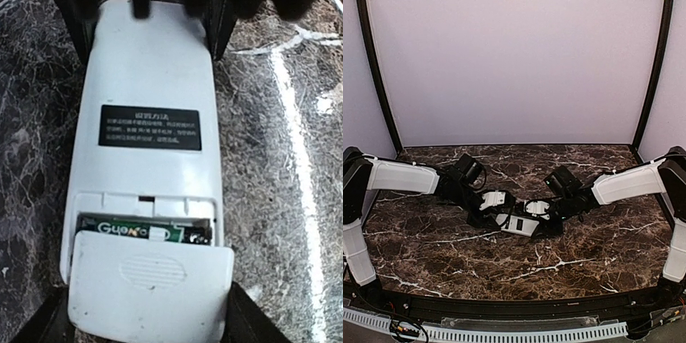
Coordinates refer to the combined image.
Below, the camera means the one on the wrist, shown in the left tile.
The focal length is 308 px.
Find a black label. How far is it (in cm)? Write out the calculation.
Location: (149, 127)
Opposite edges: (100, 125), (199, 130)
Apparent size = √((199 − 100)² + (130 − 125)²) = 99 px
True size ≈ 3.7 cm
Distance = focal length × true size ÷ apparent size = 308 × 3.7 ÷ 99 = 11.5 cm
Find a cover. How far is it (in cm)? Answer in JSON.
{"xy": [149, 284], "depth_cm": 8.4}
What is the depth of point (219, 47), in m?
0.130
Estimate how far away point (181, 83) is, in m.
0.122
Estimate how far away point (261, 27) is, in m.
0.159
